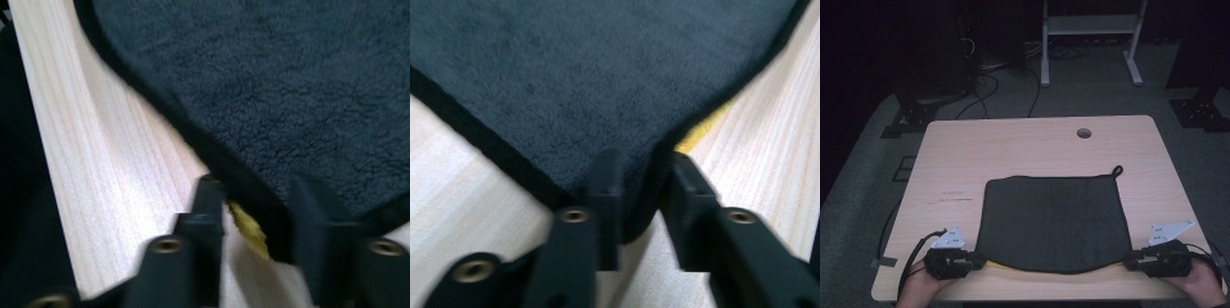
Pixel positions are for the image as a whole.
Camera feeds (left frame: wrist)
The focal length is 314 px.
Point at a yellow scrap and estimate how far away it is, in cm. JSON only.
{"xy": [249, 229], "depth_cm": 9.5}
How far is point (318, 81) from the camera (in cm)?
13.8
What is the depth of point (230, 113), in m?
0.132
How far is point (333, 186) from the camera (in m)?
0.107
